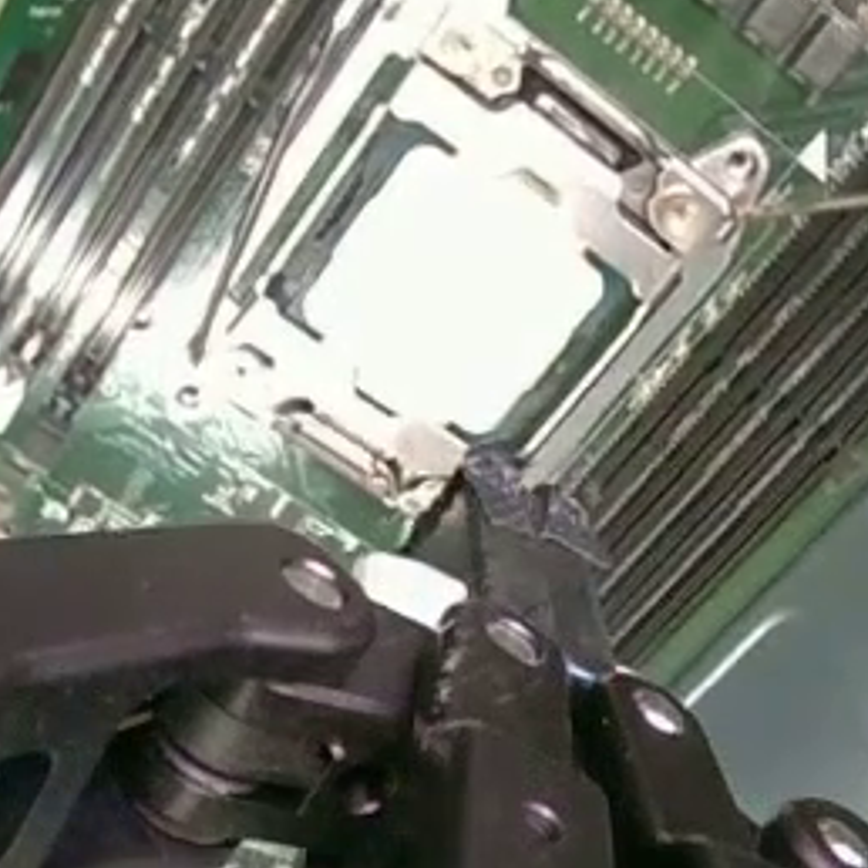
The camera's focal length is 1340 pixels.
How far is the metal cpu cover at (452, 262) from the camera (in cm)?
23.9
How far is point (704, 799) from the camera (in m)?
0.117
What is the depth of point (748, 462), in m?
0.259
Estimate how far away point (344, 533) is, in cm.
27.2
